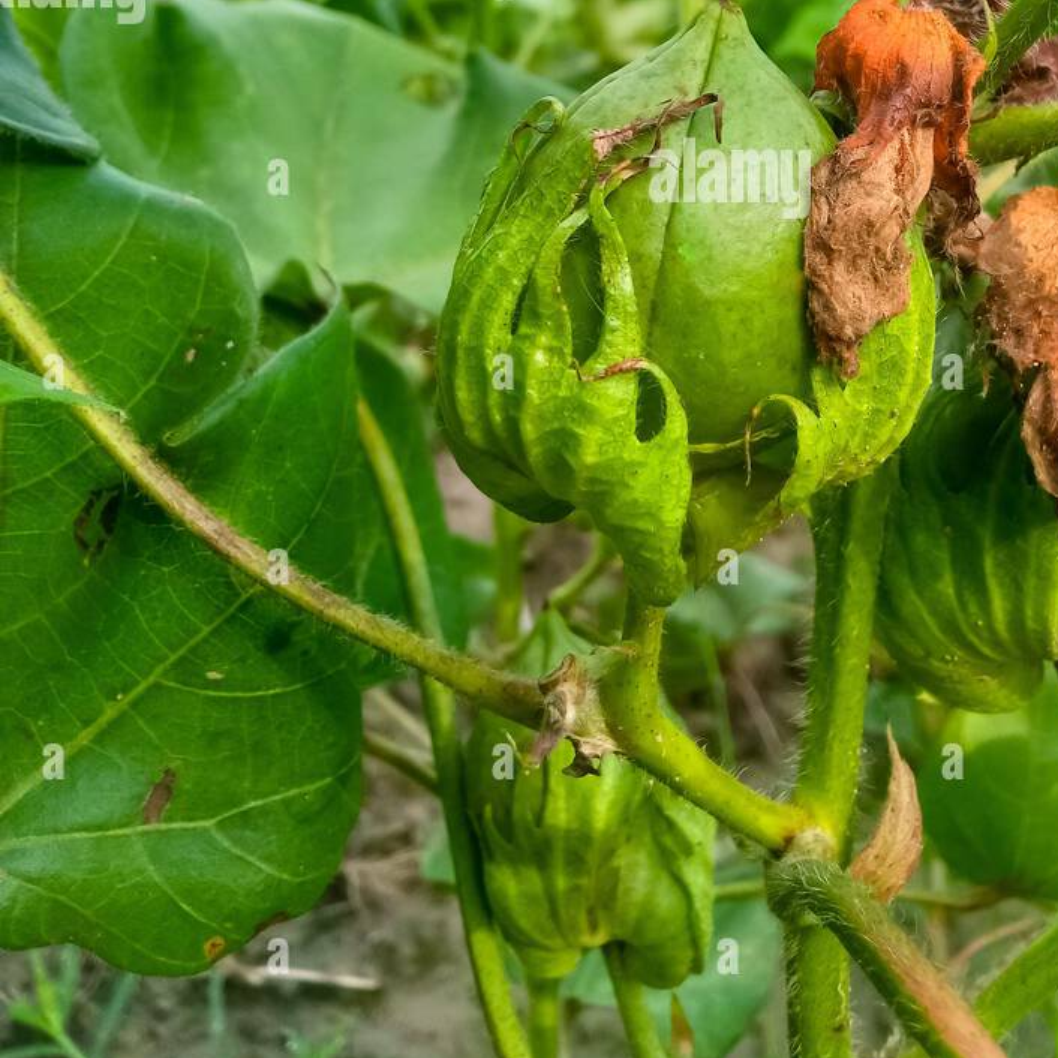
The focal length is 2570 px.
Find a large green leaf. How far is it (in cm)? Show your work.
Position in the image: (300, 131)
Edges: (63, 51), (480, 189)
Size in pixels = sqrt((480 - 63)**2 + (189 - 51)**2) = 439 px
Real size ~ 5.2 cm
Depth = focal length * real size / size in pixels = 2570 * 5.2 / 439 = 30.4 cm
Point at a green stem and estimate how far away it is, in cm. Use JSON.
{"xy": [457, 814], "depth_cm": 22.9}
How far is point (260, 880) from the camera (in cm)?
22.7
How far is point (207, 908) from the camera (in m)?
0.225
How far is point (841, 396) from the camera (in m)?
0.177
